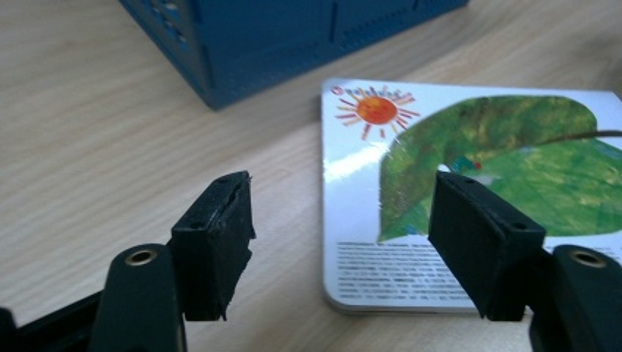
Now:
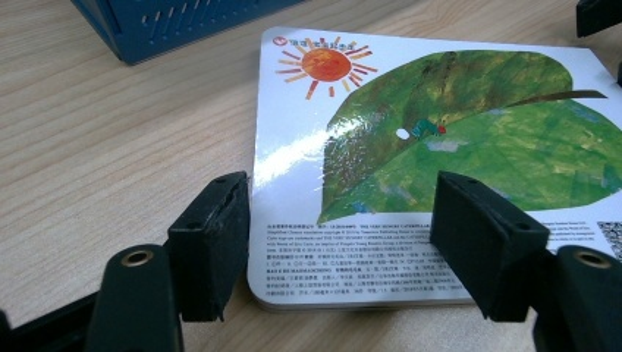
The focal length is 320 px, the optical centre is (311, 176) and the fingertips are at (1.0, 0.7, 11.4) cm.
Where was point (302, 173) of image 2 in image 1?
[362, 201]
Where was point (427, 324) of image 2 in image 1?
[470, 331]
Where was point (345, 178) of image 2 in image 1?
[397, 205]
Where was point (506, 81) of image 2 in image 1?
[534, 122]
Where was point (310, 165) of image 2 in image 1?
[368, 194]
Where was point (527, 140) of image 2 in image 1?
[555, 175]
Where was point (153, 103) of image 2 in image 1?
[236, 142]
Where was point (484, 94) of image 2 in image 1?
[514, 134]
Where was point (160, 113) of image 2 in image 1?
[242, 150]
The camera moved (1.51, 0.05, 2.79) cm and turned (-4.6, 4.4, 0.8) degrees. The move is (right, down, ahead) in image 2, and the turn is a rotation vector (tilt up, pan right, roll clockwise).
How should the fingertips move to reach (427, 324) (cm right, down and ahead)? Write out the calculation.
Same point in image 1: (470, 331)
Lens distortion: small
With the camera's turn undone = (470, 331) rotated by (4.6, -4.4, -0.8) degrees = (438, 294)
Shift in y = 294 - 324 = -30 px
Pixels from centre = 294 - 176 = 118 px
Depth = (focal length * move down - pixels from centre * move ahead) / shift = (320 * 0.05 - 118 * 2.79) / (-30) = (16 - 329.22) / (-30) = -313.22 / (-30) = 10.4 cm
Right of the camera = (x - centre x) * depth / focal length = (427 - 311) * 10.4 / 320 = 3.8 cm
Down from the camera = (y - centre y) * depth / focal length = (324 - 176) * 10.4 / 320 = 4.8 cm
Offset = (right, down, depth) - fingertips = (3.8, 4.8, 10.4) - (1.0, 0.7, 11.4) = (2.8, 4.1, -1.0) cm
Between the fingers? no
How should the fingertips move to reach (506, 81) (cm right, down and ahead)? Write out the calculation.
Same point in image 1: (534, 122)
Lens distortion: small
With the camera's turn undone = (534, 122) rotated by (4.6, -4.4, -0.8) degrees = (502, 96)
Shift in y = 96 - 81 = 15 px
Pixels from centre = 96 - 176 = -80 px
Depth = (focal length * move down - pixels from centre * move ahead) / shift = (320 * 0.05 - (-80) * 2.79) / 15 = (16 - (-223.2)) / 15 = 239.2 / 15 = 15.9 cm
Right of the camera = (x - centre x) * depth / focal length = (506 - 311) * 15.9 / 320 = 9.7 cm
Down from the camera = (y - centre y) * depth / focal length = (81 - 176) * 15.9 / 320 = -4.7 cm
Offset = (right, down, depth) - fingertips = (9.7, -4.7, 15.9) - (1.0, 0.7, 11.4) = (8.7, -5.4, 4.5) cm
Between the fingers? no
